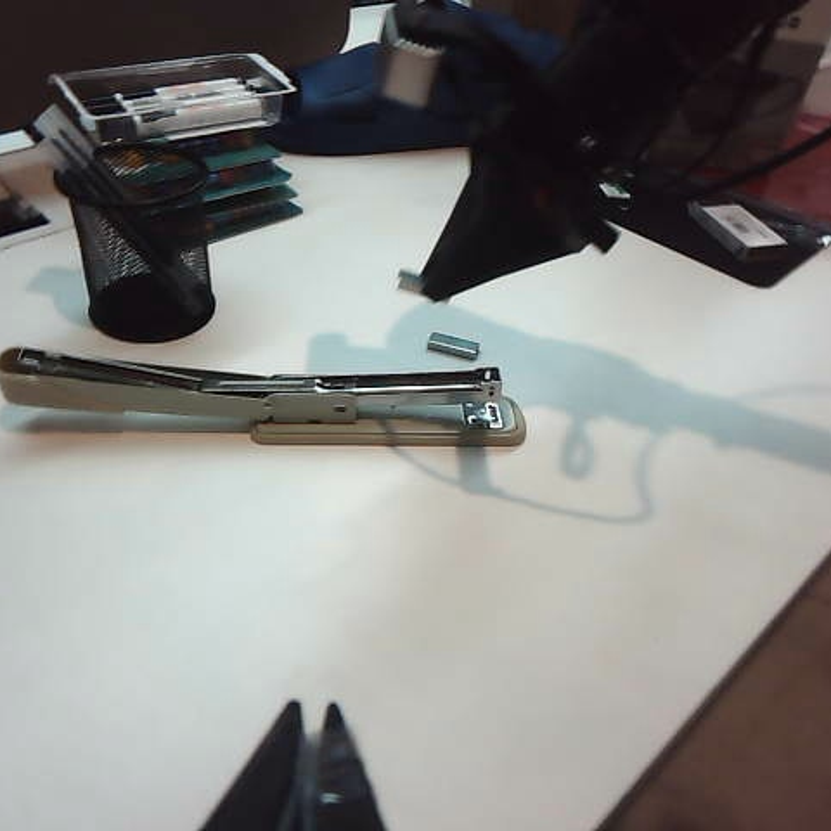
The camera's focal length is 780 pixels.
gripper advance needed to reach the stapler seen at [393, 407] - 13.0 in.
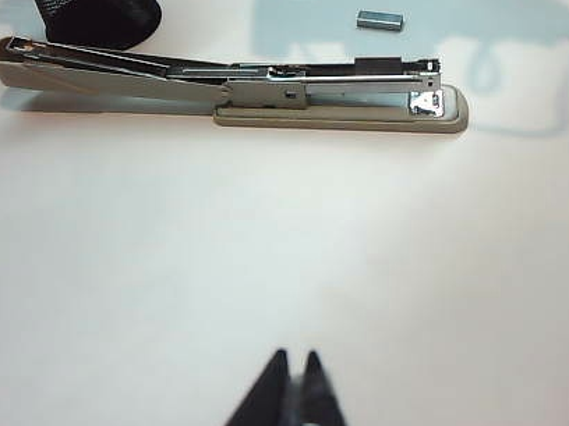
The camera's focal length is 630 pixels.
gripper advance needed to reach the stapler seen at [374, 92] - 11.3 in.
